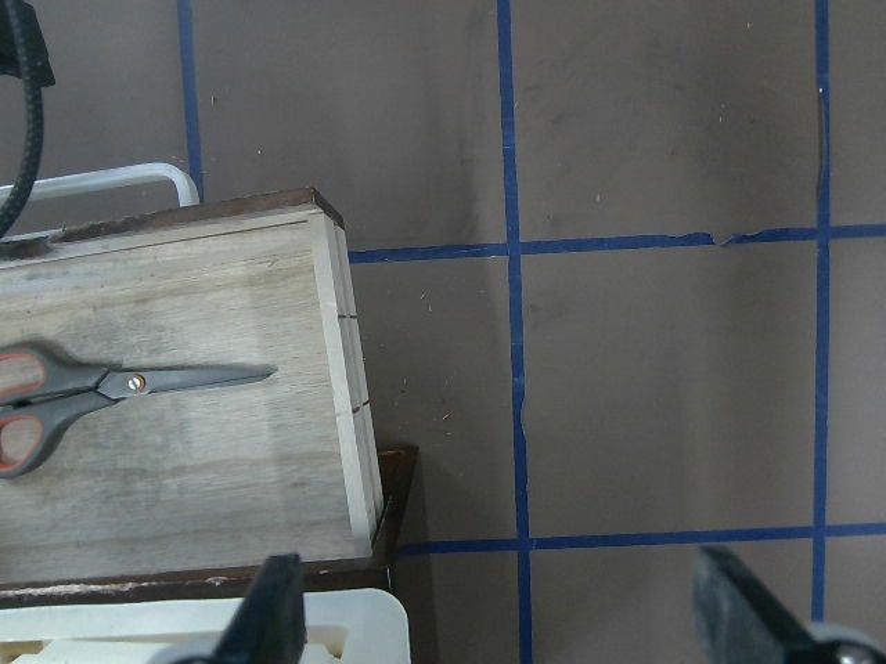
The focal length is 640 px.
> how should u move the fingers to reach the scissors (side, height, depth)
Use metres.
Estimate: 0.250m left, 0.001m up and 0.219m forward.
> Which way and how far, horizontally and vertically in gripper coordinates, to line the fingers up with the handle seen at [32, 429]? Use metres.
Move the gripper 0.265m left and 0.024m down.
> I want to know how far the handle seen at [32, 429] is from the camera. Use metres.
Approximately 0.388m.
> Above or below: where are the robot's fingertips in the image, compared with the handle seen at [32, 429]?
In the image, the robot's fingertips are below the handle seen at [32, 429].
